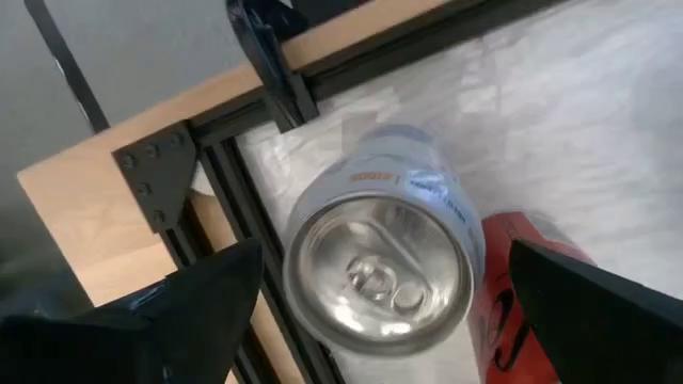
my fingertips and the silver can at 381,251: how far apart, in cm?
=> About 0.7 cm
